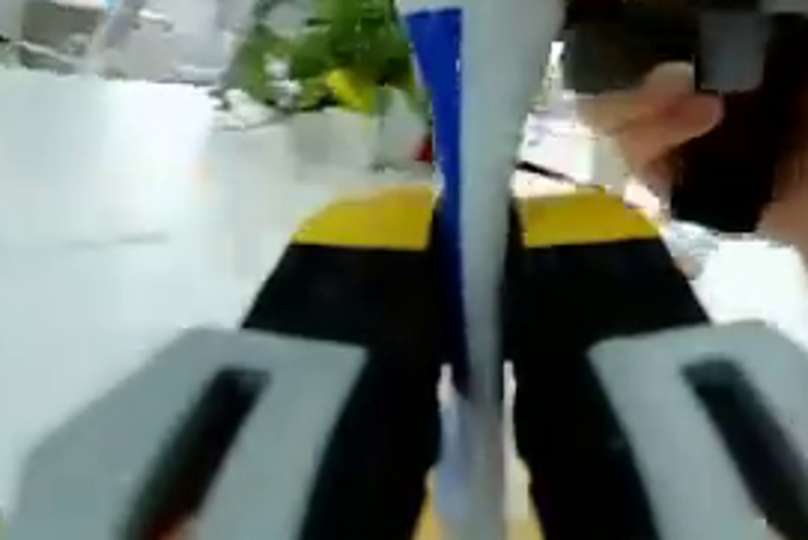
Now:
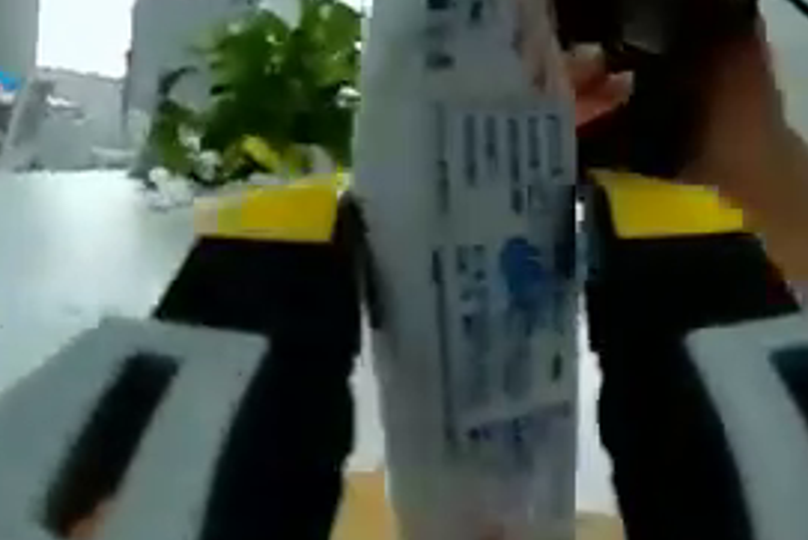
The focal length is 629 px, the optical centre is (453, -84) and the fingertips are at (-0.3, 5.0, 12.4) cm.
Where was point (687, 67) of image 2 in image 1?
[788, 90]
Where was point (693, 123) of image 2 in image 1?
[797, 131]
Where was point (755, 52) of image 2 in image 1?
out of view
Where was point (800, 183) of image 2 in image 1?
out of view
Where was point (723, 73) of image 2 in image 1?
out of view
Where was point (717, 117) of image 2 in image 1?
out of view
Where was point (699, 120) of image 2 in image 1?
[804, 129]
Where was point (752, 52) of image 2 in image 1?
out of view
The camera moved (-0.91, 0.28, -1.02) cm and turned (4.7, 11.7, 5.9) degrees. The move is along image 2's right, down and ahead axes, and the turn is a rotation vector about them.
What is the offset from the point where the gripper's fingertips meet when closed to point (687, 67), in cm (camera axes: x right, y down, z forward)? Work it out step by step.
Same point in image 1: (788, 90)
Lens distortion: too large to triangulate
Depth by eye ≈ 19.4 cm
Right of the camera ≈ 7.7 cm
Down from the camera ≈ 5.0 cm
Offset = (right, down, depth) - fingertips = (7.7, 5.0, 19.4) - (-0.3, 5.0, 12.4) = (8.0, 0.0, 7.0) cm
Between the fingers? no
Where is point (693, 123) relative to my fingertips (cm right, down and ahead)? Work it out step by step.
Same point in image 1: (797, 131)
Lens distortion: too large to triangulate
Depth by eye ≈ 19.3 cm
Right of the camera ≈ 8.1 cm
Down from the camera ≈ 7.0 cm
Offset = (right, down, depth) - fingertips = (8.1, 7.0, 19.3) - (-0.3, 5.0, 12.4) = (8.4, 2.0, 6.9) cm
Between the fingers? no
